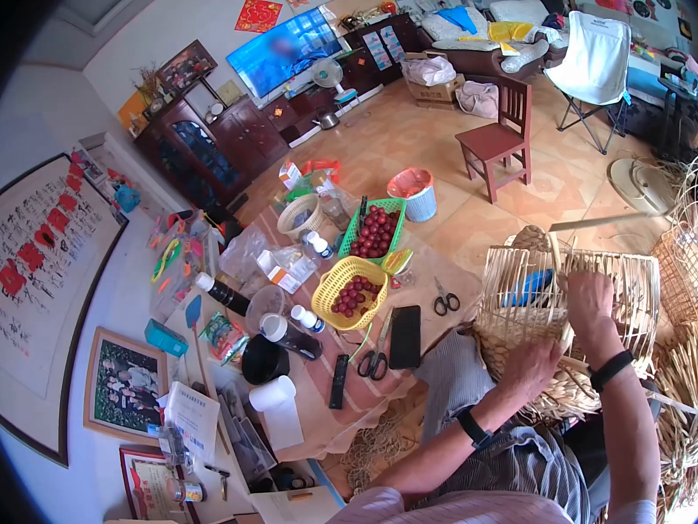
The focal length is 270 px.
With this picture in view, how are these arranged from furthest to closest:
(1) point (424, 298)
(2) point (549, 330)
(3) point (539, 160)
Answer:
(3) point (539, 160)
(1) point (424, 298)
(2) point (549, 330)

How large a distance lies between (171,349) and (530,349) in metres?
1.126

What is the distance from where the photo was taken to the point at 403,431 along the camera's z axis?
856mm

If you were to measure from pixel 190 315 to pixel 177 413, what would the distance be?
1.506 ft

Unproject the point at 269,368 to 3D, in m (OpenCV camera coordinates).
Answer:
(-0.267, 0.349, 0.812)

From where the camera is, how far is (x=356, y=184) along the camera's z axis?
1.883 m

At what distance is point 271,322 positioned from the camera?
0.596m

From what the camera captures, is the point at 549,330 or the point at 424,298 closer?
the point at 549,330

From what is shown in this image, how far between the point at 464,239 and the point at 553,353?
0.936 meters

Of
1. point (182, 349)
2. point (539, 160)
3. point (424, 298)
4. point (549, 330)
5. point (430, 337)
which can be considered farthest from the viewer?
point (539, 160)

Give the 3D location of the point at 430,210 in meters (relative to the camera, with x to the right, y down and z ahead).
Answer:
(0.423, -0.274, 1.340)

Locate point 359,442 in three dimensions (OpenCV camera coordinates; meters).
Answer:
(0.027, 0.718, 0.893)

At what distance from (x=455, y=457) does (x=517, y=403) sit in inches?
4.94

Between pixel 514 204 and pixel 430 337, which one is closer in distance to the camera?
pixel 430 337

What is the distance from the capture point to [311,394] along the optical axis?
2.164ft

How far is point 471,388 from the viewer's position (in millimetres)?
463

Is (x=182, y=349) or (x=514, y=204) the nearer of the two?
(x=182, y=349)

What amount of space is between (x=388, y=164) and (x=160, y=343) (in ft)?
5.749

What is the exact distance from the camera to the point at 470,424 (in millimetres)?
315

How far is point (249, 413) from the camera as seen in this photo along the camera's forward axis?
2.581 feet

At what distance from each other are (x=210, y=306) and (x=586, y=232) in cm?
171.9

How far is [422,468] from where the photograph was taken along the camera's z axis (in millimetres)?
299

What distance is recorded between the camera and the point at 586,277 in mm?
294
